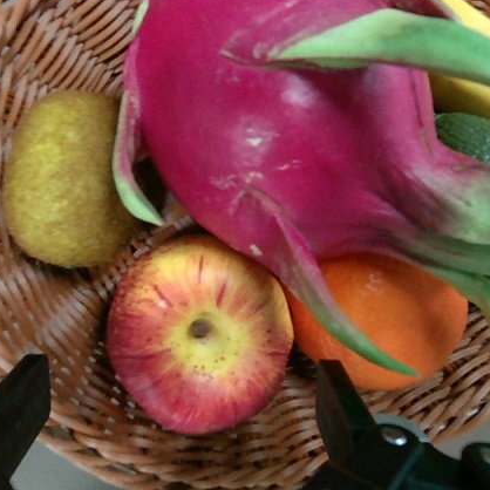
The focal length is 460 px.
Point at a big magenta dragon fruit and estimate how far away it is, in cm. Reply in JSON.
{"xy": [290, 150], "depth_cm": 12.6}
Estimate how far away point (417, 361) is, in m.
0.16
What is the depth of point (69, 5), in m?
0.18
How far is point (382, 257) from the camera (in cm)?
16.2
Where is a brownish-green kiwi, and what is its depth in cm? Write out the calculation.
Pixel: (66, 179)
Endpoints: (49, 94), (81, 266)
Apparent size = √((81 − 49)² + (266 − 94)²) = 175 px
True size ≈ 6.5 cm
Depth = focal length × true size ÷ apparent size = 460 × 6.5 ÷ 175 = 17.1 cm
